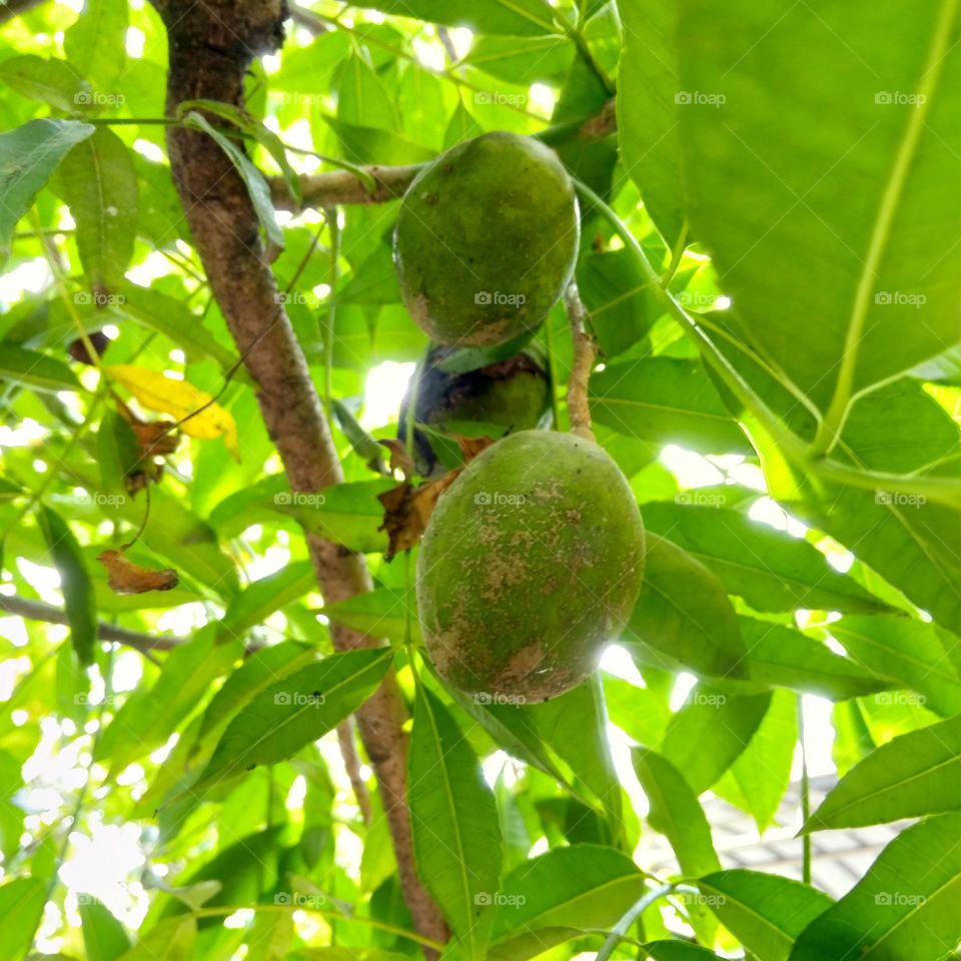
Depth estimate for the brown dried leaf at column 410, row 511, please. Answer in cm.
Approx. 45.2 centimetres
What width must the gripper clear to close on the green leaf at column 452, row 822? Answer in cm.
Approx. 2.6 centimetres
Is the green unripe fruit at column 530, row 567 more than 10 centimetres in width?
No
